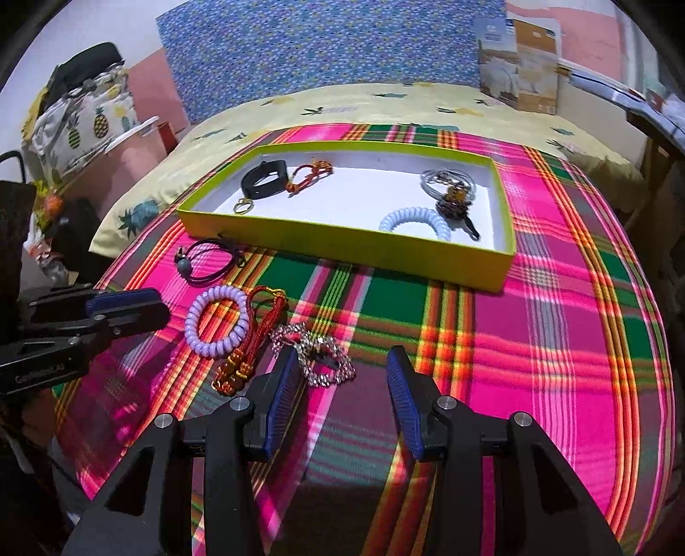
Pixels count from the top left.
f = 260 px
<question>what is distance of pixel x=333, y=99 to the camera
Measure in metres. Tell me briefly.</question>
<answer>0.936 m, roughly.</answer>
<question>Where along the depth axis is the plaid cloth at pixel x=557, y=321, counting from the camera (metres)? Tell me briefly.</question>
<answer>It's 0.127 m away.</answer>
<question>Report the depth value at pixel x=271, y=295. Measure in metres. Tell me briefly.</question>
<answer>About 0.170 m.</answer>
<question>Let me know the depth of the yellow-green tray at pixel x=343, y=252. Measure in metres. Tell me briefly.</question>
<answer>Around 0.170 m.</answer>
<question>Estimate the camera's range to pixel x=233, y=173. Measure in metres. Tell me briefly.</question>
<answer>About 0.270 m.</answer>
